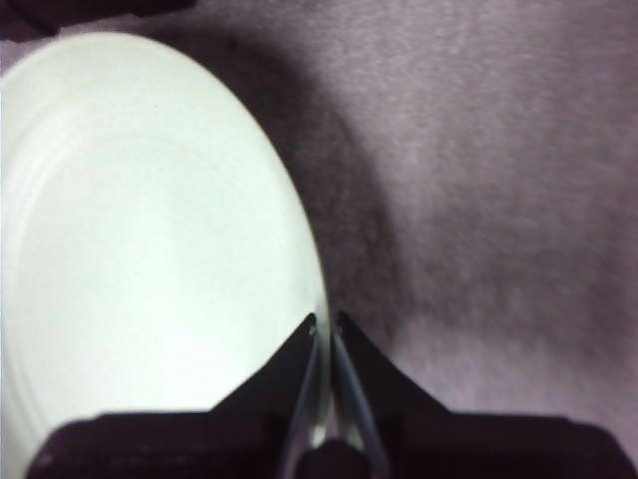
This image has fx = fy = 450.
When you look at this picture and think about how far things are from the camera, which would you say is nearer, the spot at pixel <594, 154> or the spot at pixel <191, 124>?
spot at pixel <594, 154>
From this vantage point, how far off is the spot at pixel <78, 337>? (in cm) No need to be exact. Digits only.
20
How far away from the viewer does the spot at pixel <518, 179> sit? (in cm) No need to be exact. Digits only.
13
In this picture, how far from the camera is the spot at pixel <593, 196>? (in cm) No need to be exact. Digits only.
13
